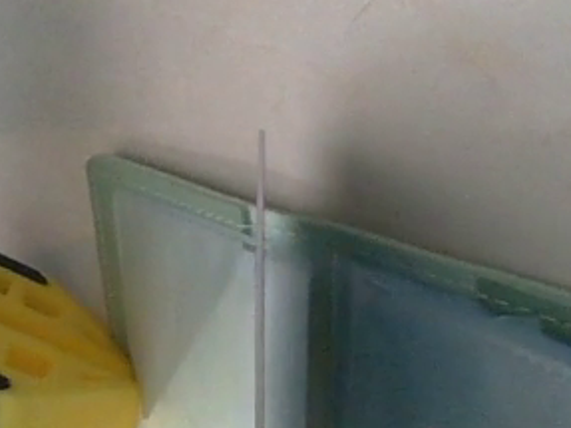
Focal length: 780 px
Q: Please determine how far apart the surface at 404,48 and the surface at 432,74 are.
A: The estimated distance from the surface at 432,74 to the surface at 404,48 is 0.6cm.
Q: How far from the camera would you say the surface at 432,74 is?
A: The scene depth at the surface at 432,74 is 10.8cm.
Q: What's the 3D distance the surface at 303,283 to the surface at 50,64?
A: Between the surface at 303,283 and the surface at 50,64, the distance is 9.8cm.
Q: Distance of the surface at 180,148 from camera < 22cm?
A: Yes.
